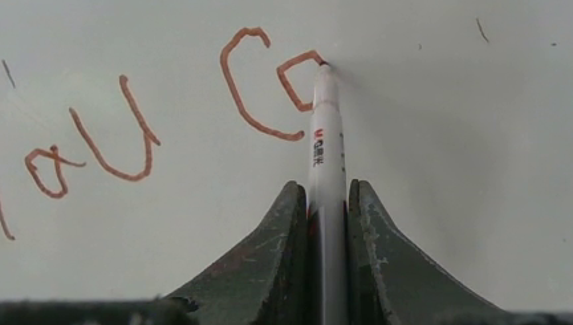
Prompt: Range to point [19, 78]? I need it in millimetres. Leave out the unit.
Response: 229

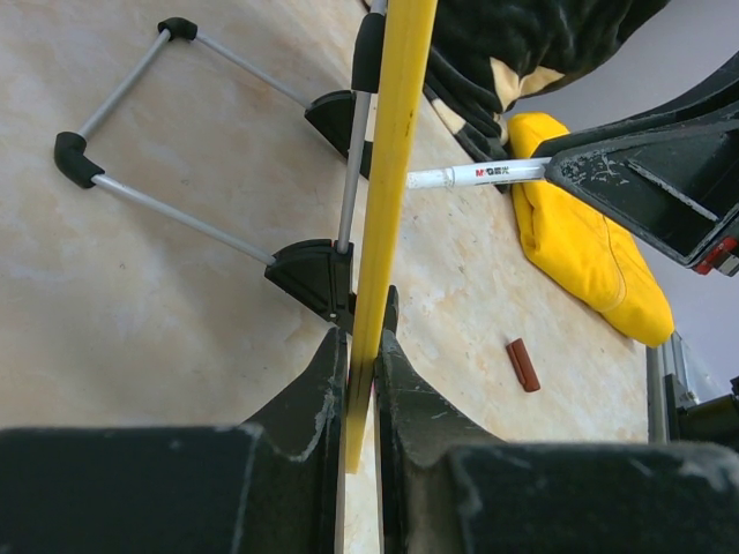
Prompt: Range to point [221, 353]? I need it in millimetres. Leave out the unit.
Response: 211

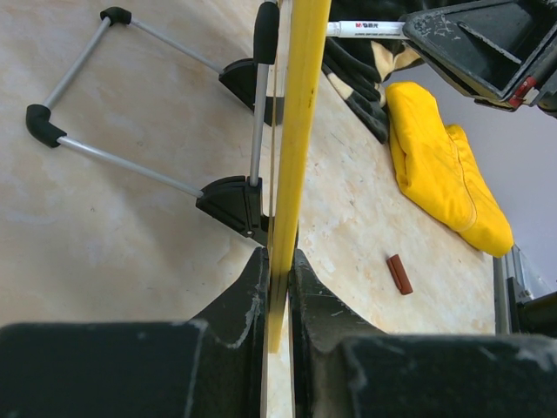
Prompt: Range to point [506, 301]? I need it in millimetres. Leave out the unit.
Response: 575

